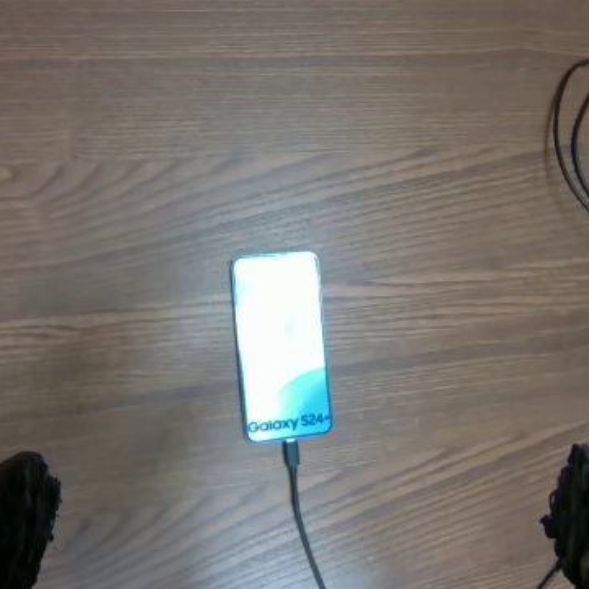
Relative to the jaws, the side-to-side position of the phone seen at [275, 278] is three centimetres left.
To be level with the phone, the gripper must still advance thirty-four centimetres.
